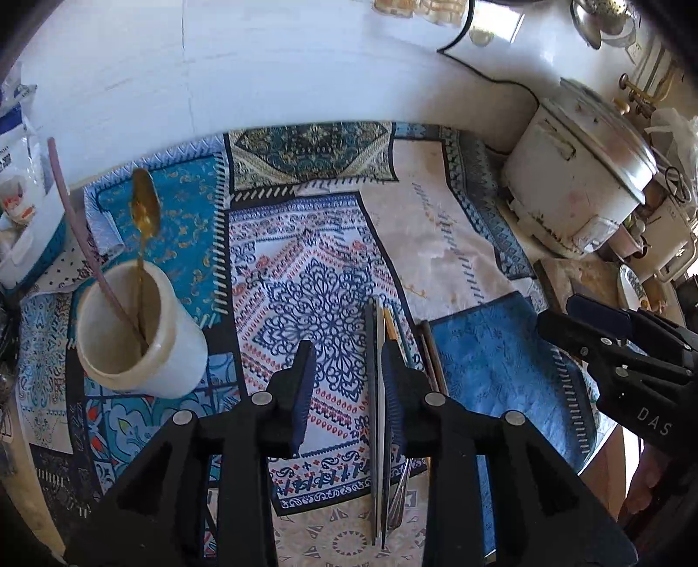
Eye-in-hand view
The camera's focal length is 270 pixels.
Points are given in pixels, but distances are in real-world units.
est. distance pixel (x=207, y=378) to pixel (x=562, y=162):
50.8 cm.
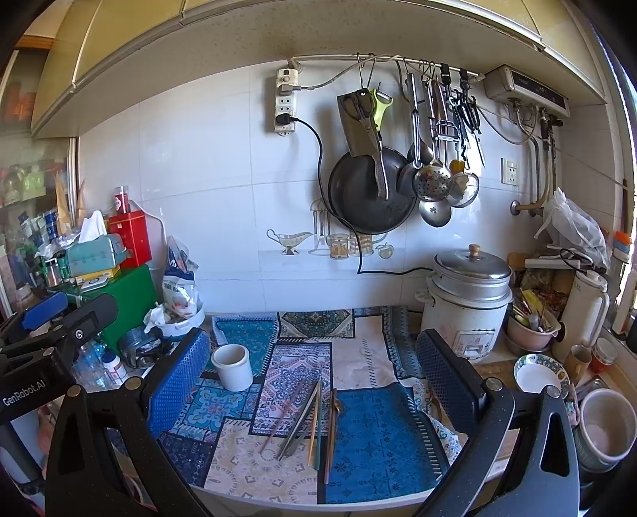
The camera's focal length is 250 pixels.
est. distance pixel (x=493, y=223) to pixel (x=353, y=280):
51.7 cm.
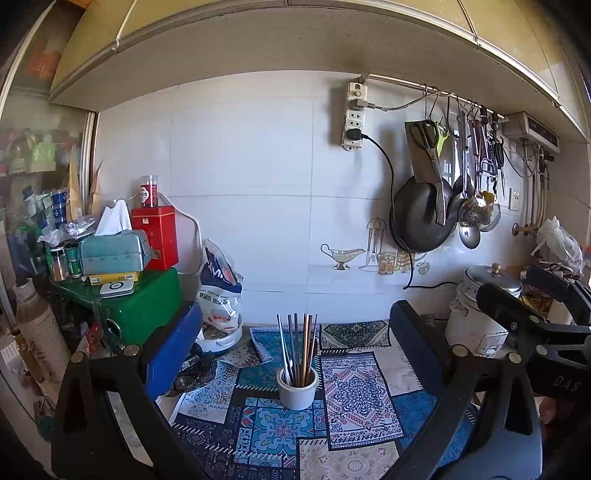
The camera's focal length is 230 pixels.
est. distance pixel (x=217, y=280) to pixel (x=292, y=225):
25.8 cm.
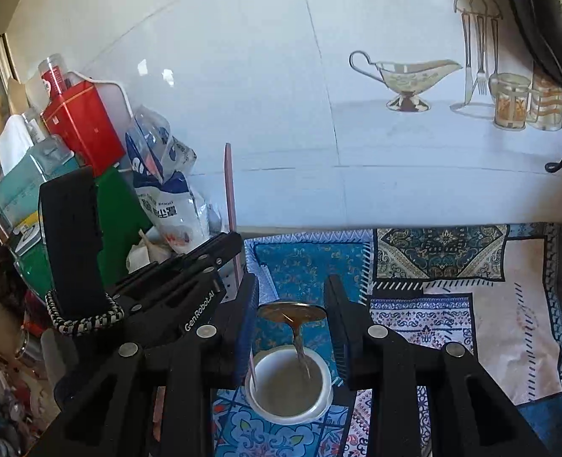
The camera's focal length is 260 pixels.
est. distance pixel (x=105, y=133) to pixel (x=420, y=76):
53.9 cm.
